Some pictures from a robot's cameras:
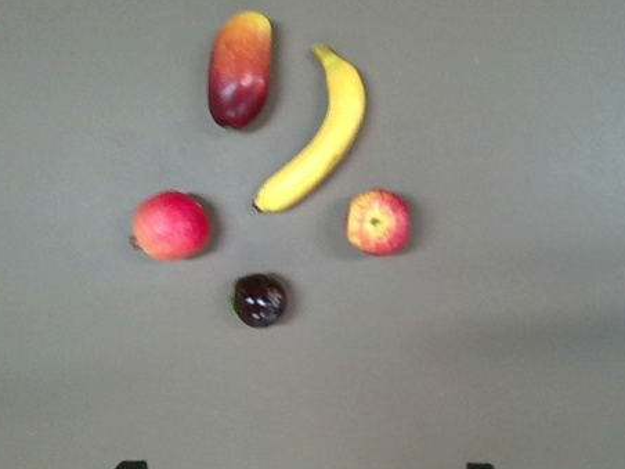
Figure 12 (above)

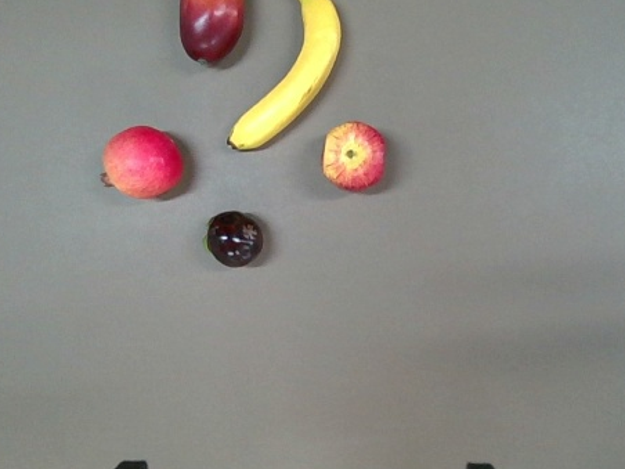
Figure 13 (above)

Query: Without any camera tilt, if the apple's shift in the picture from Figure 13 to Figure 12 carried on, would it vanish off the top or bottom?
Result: bottom
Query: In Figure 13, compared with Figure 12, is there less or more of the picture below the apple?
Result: more
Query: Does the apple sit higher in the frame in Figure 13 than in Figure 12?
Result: yes
